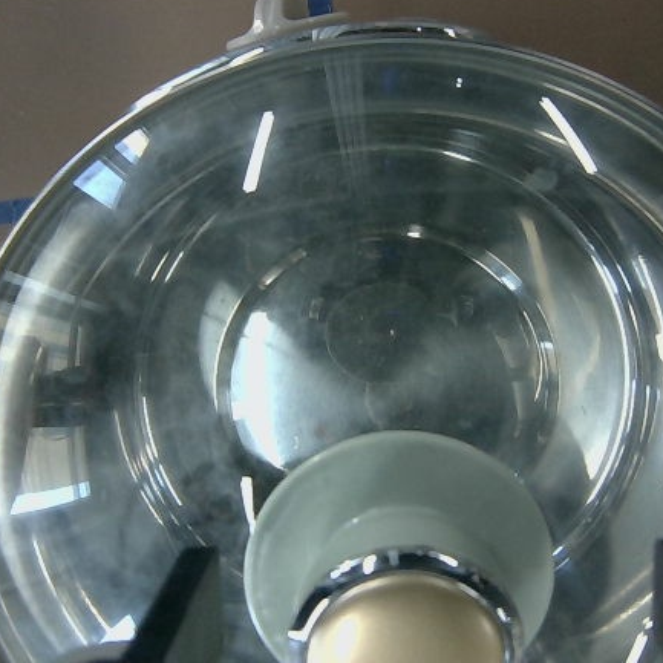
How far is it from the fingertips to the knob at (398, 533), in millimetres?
32mm
